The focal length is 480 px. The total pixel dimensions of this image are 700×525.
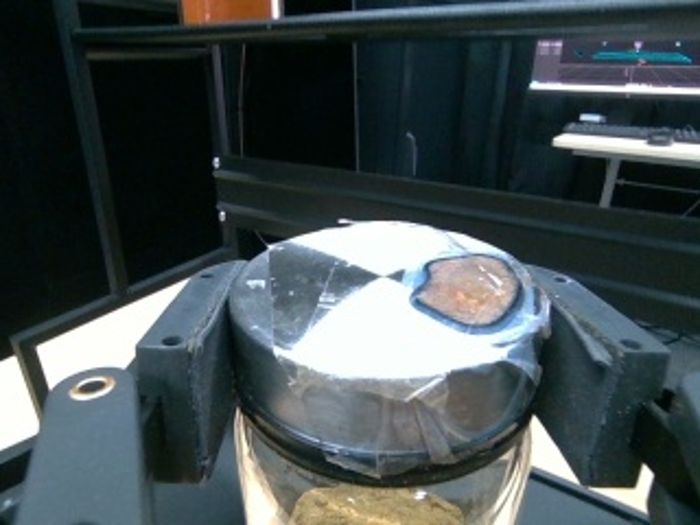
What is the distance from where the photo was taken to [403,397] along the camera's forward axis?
0.225ft

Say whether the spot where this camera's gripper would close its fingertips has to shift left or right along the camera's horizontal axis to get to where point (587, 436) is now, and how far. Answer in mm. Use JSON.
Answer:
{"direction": "right", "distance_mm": 32}

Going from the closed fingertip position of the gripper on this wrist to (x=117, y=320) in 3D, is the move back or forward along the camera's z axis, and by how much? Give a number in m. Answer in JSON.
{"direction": "forward", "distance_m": 0.351}

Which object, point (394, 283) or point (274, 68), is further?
point (274, 68)

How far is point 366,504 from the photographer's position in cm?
7.4

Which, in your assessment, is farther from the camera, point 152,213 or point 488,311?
point 152,213

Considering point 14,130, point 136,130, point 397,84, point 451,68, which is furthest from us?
point 451,68

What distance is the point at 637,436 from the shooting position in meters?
0.072

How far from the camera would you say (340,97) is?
4.203 ft

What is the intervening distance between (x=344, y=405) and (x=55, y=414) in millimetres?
38

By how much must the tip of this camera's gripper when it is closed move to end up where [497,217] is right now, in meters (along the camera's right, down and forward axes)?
(0.061, -0.027, 0.103)

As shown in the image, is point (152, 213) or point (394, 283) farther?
point (152, 213)

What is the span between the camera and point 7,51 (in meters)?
0.976

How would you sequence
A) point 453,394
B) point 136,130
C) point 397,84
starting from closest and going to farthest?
point 453,394 < point 136,130 < point 397,84

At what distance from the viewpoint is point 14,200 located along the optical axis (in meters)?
1.048

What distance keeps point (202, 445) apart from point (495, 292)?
56 mm

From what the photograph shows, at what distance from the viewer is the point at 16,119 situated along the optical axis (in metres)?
1.018

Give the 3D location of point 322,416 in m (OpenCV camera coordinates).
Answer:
(-0.004, 0.023, 0.071)

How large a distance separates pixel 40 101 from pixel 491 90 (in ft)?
5.980

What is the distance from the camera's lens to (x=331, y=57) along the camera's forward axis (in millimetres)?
1256

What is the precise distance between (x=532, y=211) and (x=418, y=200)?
0.174 feet

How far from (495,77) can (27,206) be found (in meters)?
1.924

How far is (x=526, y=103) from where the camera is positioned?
211.7 centimetres

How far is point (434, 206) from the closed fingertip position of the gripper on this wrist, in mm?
127

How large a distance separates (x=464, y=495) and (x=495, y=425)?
13 mm

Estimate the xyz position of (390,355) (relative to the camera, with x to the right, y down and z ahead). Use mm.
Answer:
(6, 14, 72)

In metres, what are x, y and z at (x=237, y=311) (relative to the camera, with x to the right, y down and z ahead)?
(-0.020, 0.009, 0.084)
